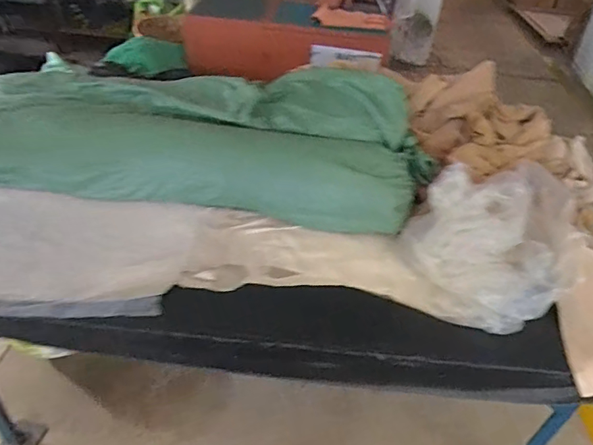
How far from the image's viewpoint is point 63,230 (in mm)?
1094

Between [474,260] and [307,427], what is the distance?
3.256ft

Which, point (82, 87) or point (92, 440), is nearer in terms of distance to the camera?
point (82, 87)

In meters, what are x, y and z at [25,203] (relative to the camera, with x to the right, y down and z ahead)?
(-0.662, -0.046, 1.158)

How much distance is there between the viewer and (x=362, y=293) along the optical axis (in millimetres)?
1035

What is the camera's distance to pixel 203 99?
4.240 ft

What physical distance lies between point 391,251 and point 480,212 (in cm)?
22.1

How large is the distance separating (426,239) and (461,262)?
0.304ft

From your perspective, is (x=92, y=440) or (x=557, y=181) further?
(x=92, y=440)

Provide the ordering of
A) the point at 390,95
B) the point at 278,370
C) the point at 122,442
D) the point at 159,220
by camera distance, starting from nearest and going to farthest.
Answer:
the point at 278,370
the point at 159,220
the point at 390,95
the point at 122,442

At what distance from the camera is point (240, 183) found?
1169 millimetres

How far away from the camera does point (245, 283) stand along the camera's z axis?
3.449 feet

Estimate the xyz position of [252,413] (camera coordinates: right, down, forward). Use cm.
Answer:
(-15.6, 68.4, 165.4)

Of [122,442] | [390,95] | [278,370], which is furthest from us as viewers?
[122,442]

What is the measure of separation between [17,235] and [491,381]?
3.619 ft

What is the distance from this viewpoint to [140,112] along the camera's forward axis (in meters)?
1.26

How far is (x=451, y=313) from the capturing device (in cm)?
99.6

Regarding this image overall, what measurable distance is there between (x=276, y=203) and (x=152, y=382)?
0.93 meters

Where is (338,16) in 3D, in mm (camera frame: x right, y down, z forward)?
(205, -996, 2212)

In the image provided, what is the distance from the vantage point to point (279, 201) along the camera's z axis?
1184 millimetres

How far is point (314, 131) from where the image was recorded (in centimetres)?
123.0

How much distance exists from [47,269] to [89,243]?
0.333 ft

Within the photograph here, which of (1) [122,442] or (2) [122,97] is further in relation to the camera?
(1) [122,442]
